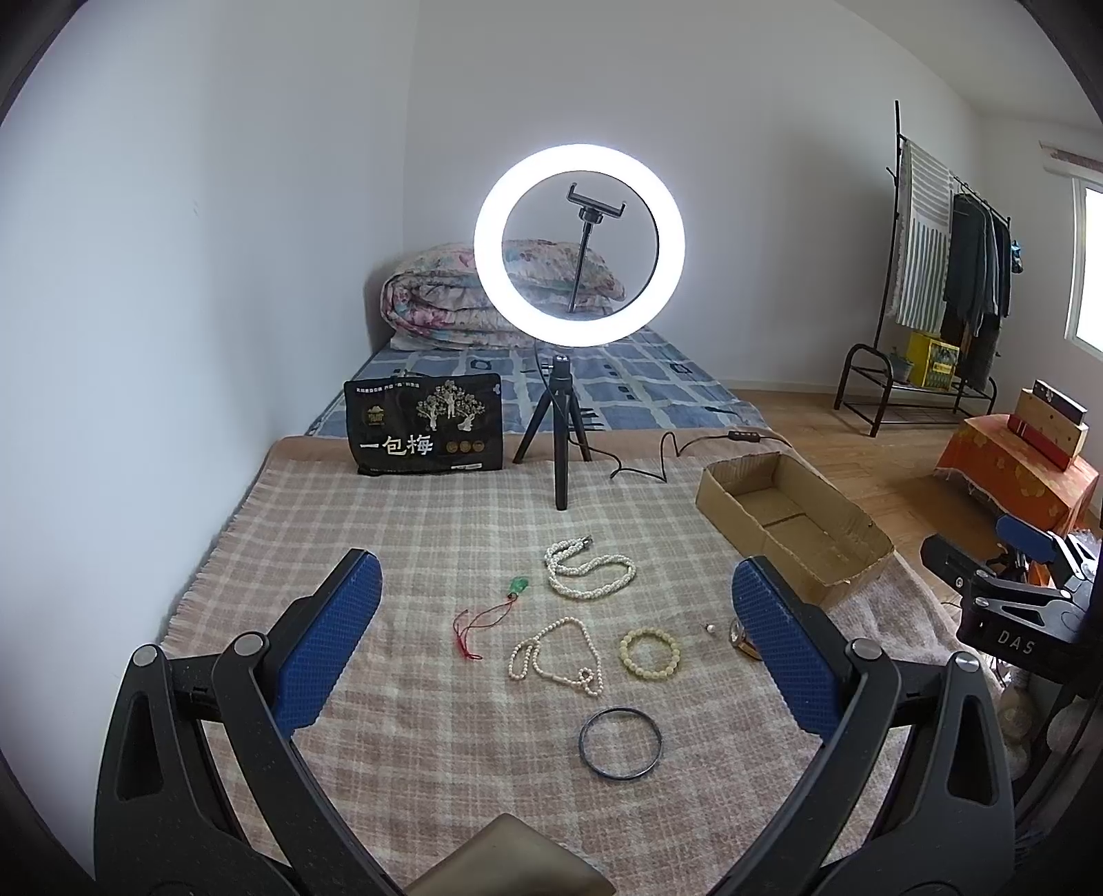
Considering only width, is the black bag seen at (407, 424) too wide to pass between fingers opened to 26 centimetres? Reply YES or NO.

NO.

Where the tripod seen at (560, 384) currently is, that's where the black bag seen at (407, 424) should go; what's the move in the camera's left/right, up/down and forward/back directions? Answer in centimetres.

Right 22.2 centimetres / up 5.4 centimetres / back 2.3 centimetres.

